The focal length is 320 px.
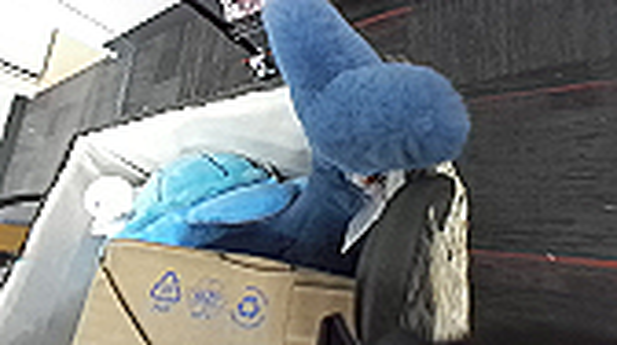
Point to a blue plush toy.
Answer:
(358, 100)

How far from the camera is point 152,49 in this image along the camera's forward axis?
5.236ft

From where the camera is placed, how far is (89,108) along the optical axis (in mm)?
1847

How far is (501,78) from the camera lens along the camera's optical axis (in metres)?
0.678

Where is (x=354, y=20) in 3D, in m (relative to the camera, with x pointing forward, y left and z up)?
(0.936, -0.160, 0.455)

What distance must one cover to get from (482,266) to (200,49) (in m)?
1.287

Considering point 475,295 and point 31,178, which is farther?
point 31,178

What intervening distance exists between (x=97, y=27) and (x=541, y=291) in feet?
6.411

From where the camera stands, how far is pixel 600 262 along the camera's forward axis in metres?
0.529

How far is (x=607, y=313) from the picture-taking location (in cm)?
51.0

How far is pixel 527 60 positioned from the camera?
658 millimetres

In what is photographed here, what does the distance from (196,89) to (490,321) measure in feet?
4.038

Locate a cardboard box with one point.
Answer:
(211,295)

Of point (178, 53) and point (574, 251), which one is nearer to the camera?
point (574, 251)

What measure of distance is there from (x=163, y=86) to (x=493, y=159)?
1.362 m

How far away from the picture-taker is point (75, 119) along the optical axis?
76.05 inches

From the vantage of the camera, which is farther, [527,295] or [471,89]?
[471,89]

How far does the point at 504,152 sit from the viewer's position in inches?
25.44

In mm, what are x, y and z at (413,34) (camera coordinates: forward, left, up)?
(819, -291, 361)
